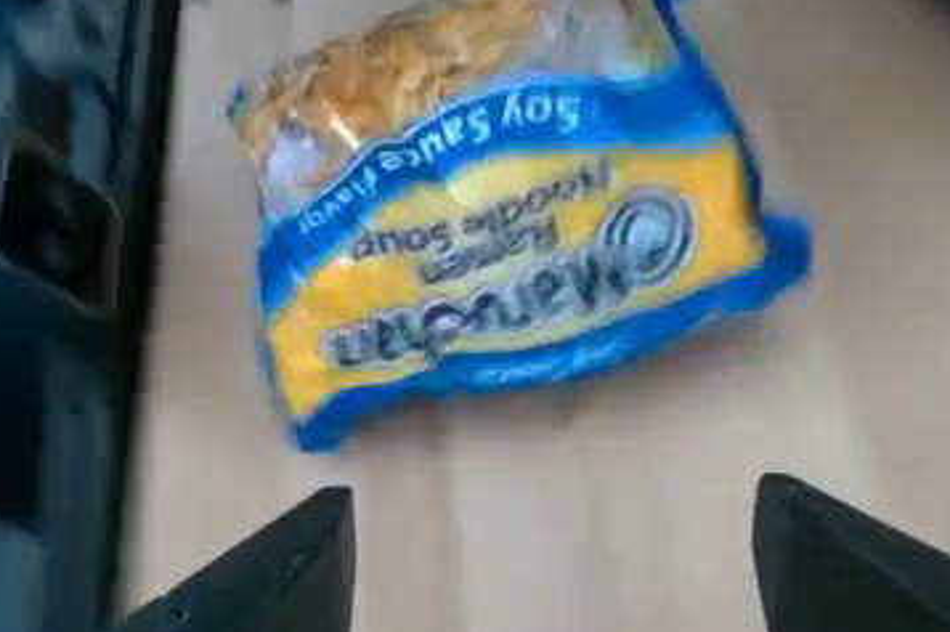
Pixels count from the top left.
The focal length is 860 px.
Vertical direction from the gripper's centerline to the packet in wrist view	Up.
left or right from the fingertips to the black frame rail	Left.
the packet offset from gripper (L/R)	Left by 2 millimeters.
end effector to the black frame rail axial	183 millimeters.
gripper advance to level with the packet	94 millimeters.
